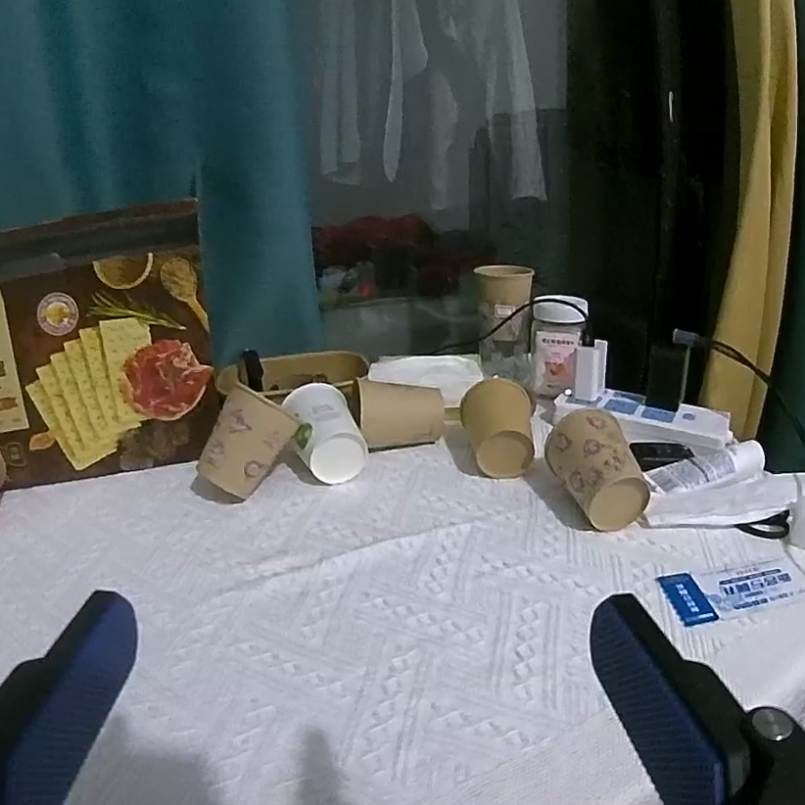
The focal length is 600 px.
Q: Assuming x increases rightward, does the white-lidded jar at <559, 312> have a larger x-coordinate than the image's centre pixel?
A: yes
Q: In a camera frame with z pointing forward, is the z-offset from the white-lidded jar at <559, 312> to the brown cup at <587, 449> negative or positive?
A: negative
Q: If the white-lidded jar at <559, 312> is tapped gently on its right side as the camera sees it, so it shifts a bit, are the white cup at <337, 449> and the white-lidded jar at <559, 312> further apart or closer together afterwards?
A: closer together
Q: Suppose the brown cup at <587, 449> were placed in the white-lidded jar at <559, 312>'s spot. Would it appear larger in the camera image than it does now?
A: no
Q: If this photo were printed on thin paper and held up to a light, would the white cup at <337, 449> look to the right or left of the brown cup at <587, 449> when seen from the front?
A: left
